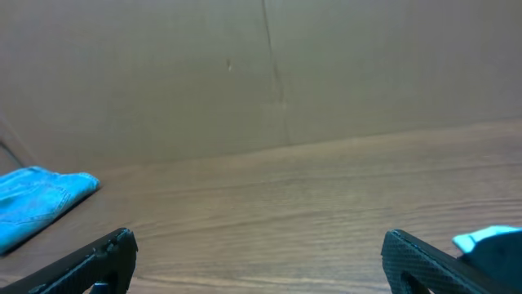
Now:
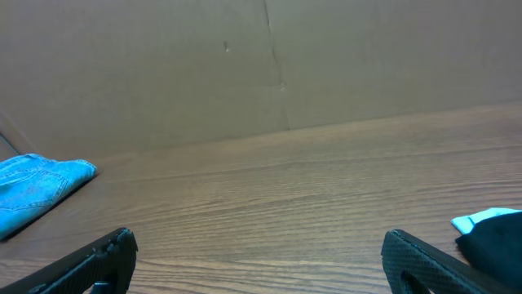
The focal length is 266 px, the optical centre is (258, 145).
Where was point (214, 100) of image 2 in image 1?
[217, 115]
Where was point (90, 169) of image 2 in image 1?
[93, 182]
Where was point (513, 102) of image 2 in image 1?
[511, 120]
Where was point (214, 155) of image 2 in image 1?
[215, 170]
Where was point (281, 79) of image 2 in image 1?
[283, 96]
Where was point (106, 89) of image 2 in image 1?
[111, 104]
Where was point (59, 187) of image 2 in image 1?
[62, 200]
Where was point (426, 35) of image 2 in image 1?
[423, 54]
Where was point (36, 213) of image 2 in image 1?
[37, 227]
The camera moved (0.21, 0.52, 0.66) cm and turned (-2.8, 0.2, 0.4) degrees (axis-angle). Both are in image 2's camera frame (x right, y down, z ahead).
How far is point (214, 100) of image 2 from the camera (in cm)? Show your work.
Match in image 1: (217, 115)
Lens distortion: small
Corrected for the turn = (217, 115) rotated by (2.8, -0.2, -0.4) degrees = (216, 102)
Disparity in x = 216 - 214 = 2 px, too small to triangulate
Depth by eye ~ 63.8 cm
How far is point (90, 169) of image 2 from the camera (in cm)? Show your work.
Match in image 1: (93, 182)
Lens distortion: small
Corrected for the turn = (93, 182) rotated by (2.8, -0.2, -0.4) degrees = (93, 170)
Disparity in x = 93 - 90 = 3 px, too small to triangulate
Depth by eye ~ 64.7 cm
